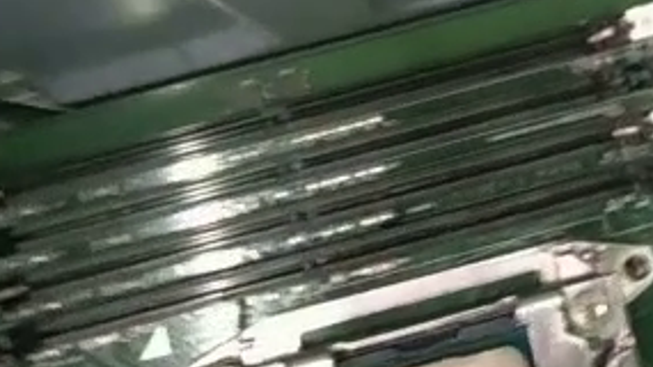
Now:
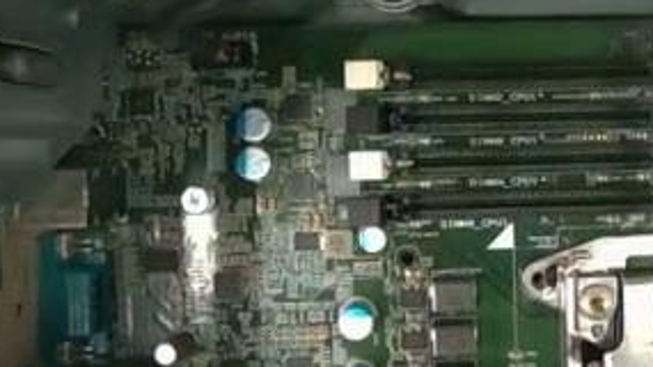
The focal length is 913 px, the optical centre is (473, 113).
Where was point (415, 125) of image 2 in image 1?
[27, 242]
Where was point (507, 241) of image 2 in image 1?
[162, 347]
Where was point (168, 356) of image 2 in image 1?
out of view
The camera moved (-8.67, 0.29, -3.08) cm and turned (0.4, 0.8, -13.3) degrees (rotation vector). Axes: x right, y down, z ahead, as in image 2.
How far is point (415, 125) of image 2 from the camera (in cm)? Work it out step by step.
Same point in image 1: (27, 242)
Lens distortion: small
With the camera's turn undone = (27, 242) rotated by (-0.4, -0.8, 13.3) degrees = (-8, 141)
Parallax in x = -8 - 415 = -423 px
Pixels from centre = -8 - 473 = -481 px
Depth = (focal length * move right - pixels from centre * move ahead) / parallax = (913 * (-8.67) - (-481) * (-3.08)) / (-423) = (-7915.71 - 1481.48) / (-423) = -9397.19 / (-423) = 22.2 cm
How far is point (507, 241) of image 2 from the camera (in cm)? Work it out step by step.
Same point in image 1: (162, 347)
Lens distortion: small
With the camera's turn undone = (162, 347) rotated by (-0.4, -0.8, 13.3) degrees = (101, 275)
Parallax in x = 101 - 507 = -406 px
Pixels from centre = 101 - 473 = -372 px
Depth = (focal length * move right - pixels from centre * move ahead) / parallax = (913 * (-8.67) - (-372) * (-3.08)) / (-406) = (-7915.71 - 1145.76) / (-406) = -9061.47 / (-406) = 22.3 cm
